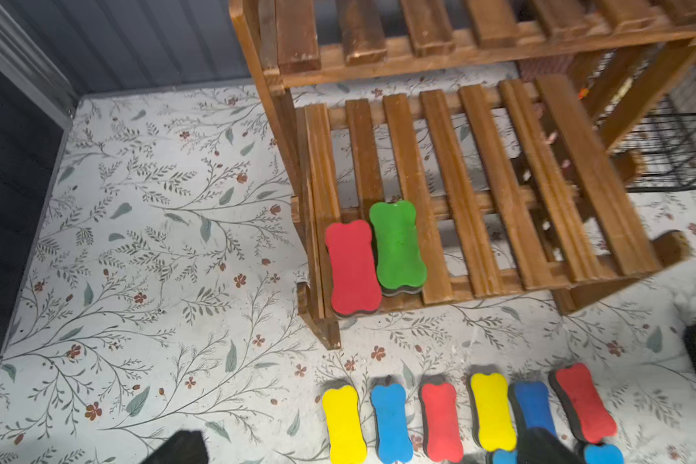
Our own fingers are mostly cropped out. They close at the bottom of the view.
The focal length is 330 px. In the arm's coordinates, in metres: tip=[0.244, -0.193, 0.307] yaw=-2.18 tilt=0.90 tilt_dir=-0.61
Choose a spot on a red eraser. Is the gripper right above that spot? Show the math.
Red eraser: at (358, 295)
Going straight down, the gripper lands at: (359, 427)
Gap right in the image ≈ 0.001 m
Gap up in the image ≈ 0.085 m
Image right, in the arm's axes = (cos(yaw), sin(yaw)) = (cos(-2.18), sin(-2.18)) = (-0.572, -0.820)
Image up, in the arm's axes = (-sin(yaw), cos(yaw)) = (0.820, -0.572)
Move = gap right × image right + gap up × image up = 0.001 × (-0.572, -0.820) + 0.085 × (0.820, -0.572) = (0.069, -0.049) m
Target = tip + move = (0.244, -0.193) + (0.069, -0.049) = (0.313, -0.242) m
Length of the move = √(0.069² + (-0.049)²) = 0.085 m
Lined up (within 0.02 m)? 0.085 ≥ 0.02, so no
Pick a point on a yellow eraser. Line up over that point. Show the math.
Yellow eraser: at (348, 445)
Going straight down, the gripper lands at: (359, 427)
Gap right in the image ≈ -0.011 m
Gap up in the image ≈ -0.015 m
Image right, in the arm's axes = (cos(yaw), sin(yaw)) = (cos(-2.18), sin(-2.18)) = (-0.572, -0.820)
Image up, in the arm's axes = (-sin(yaw), cos(yaw)) = (0.820, -0.572)
Move = gap right × image right + gap up × image up = -0.011 × (-0.572, -0.820) + (-0.015) × (0.820, -0.572) = (-0.006, 0.018) m
Target = tip + move = (0.244, -0.193) + (-0.006, 0.018) = (0.238, -0.175) m
Length of the move = √((-0.006)² + 0.018²) = 0.019 m
Already lined up (within 0.02 m)? 0.019 < 0.02, so yes
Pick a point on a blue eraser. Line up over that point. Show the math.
Blue eraser: at (387, 396)
Going straight down, the gripper lands at: (359, 427)
Gap right in the image ≈ 0.031 m
Gap up in the image ≈ 0.029 m
Image right, in the arm's axes = (cos(yaw), sin(yaw)) = (cos(-2.18), sin(-2.18)) = (-0.572, -0.820)
Image up, in the arm's axes = (-sin(yaw), cos(yaw)) = (0.820, -0.572)
Move = gap right × image right + gap up × image up = 0.031 × (-0.572, -0.820) + 0.029 × (0.820, -0.572) = (0.006, -0.042) m
Target = tip + move = (0.244, -0.193) + (0.006, -0.042) = (0.250, -0.235) m
Length of the move = √(0.006² + (-0.042)²) = 0.042 m
Already lined up (within 0.02 m)? 0.042 ≥ 0.02, so no
